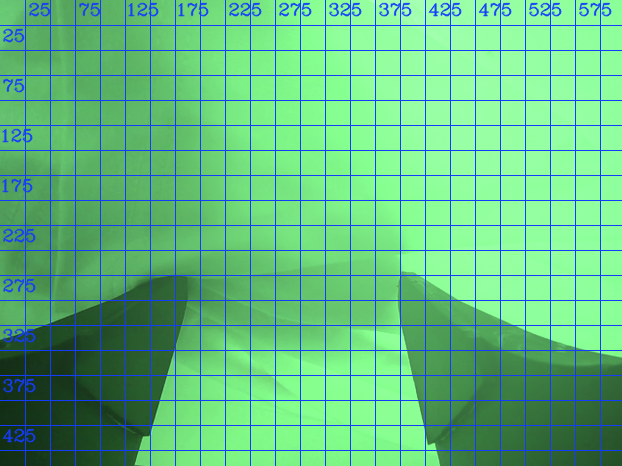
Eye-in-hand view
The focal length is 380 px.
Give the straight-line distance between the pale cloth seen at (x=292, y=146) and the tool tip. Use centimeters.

5.3 centimetres

